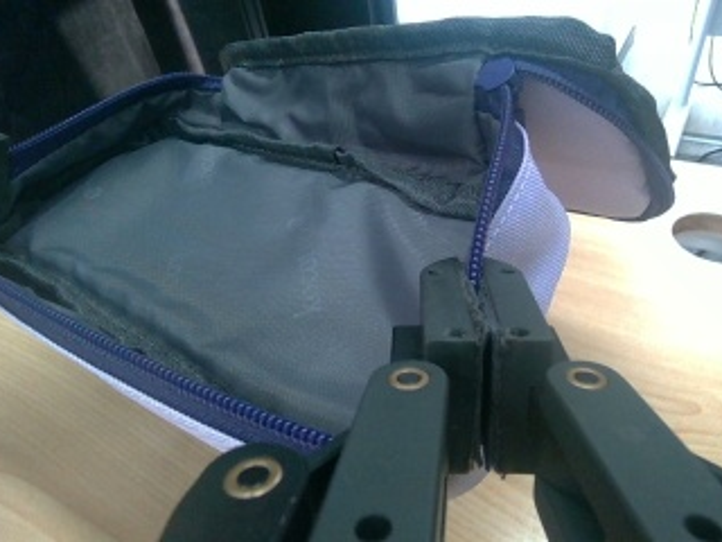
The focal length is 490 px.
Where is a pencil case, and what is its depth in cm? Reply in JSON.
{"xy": [206, 231], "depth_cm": 18.2}
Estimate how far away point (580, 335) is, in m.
0.258
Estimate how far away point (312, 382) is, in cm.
11.9
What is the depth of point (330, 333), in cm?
13.6
